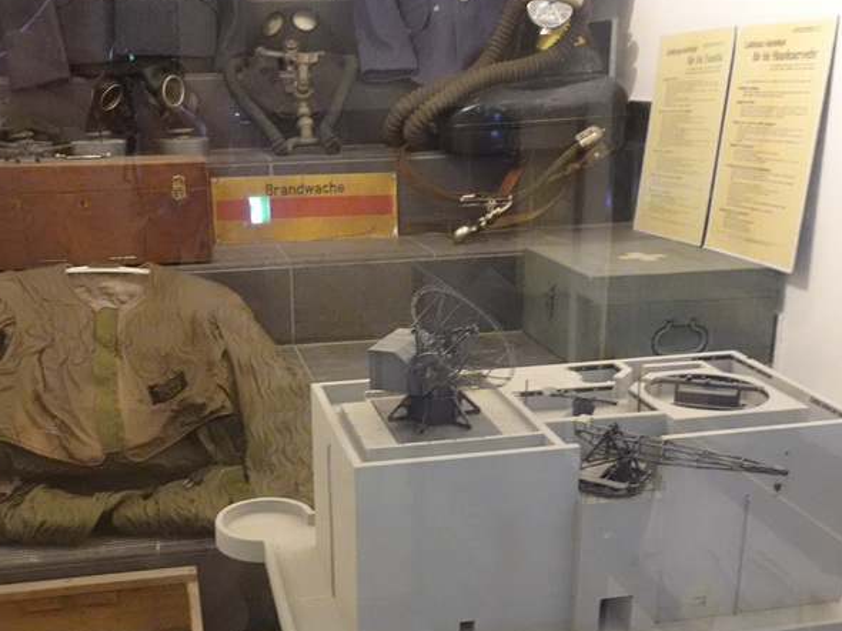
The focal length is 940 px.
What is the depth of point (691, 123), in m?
1.387
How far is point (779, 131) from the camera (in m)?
1.230
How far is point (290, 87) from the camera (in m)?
1.436
